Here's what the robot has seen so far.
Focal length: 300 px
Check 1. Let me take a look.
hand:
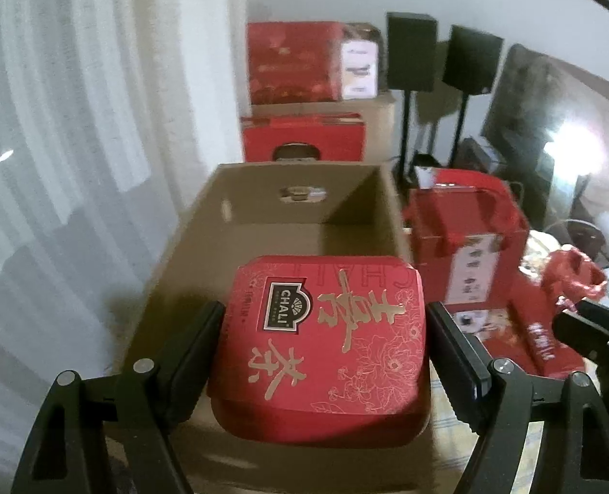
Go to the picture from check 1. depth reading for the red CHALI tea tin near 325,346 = 9.3 centimeters
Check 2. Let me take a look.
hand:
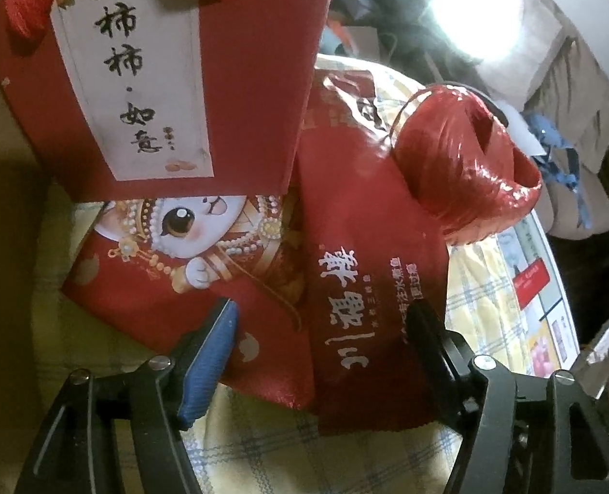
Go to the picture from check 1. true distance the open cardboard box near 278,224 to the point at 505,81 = 109.0 centimeters
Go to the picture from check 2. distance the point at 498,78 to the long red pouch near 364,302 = 94.7 centimeters
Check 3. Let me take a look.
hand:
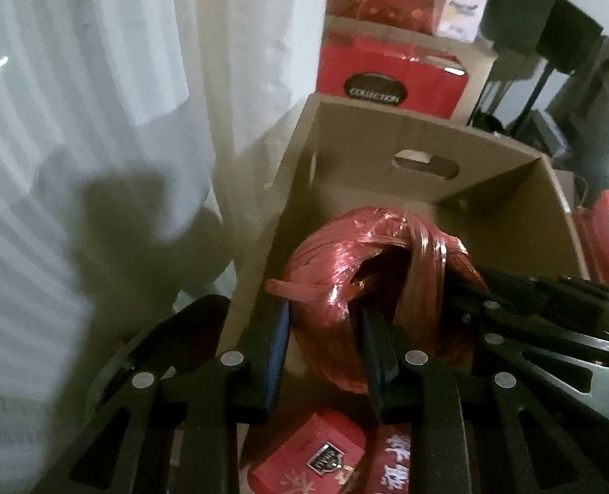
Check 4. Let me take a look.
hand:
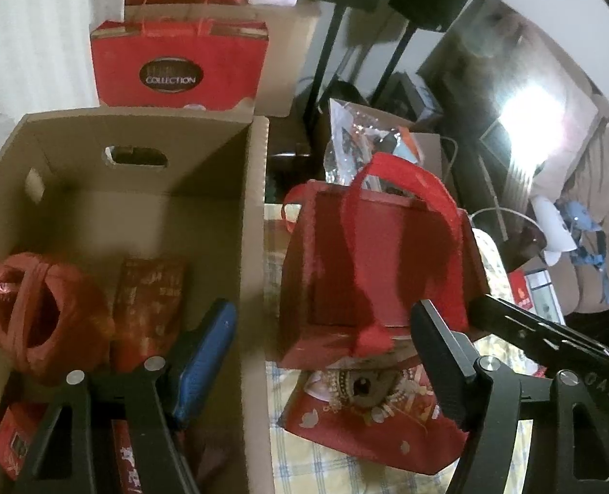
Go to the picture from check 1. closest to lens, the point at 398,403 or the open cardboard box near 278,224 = The point at 398,403
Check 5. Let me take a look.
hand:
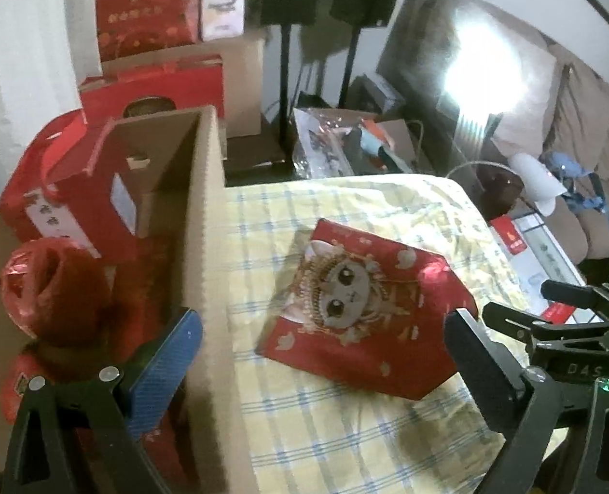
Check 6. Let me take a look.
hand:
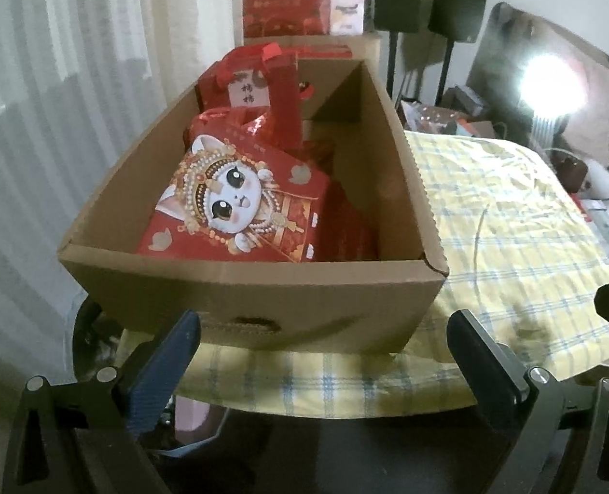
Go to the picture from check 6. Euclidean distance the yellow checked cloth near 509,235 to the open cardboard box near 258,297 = 31.0 centimeters
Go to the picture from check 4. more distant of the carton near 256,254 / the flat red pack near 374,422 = The flat red pack
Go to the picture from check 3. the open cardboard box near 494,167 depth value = 24.4 centimeters
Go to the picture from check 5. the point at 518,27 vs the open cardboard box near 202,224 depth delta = 48.7 centimeters
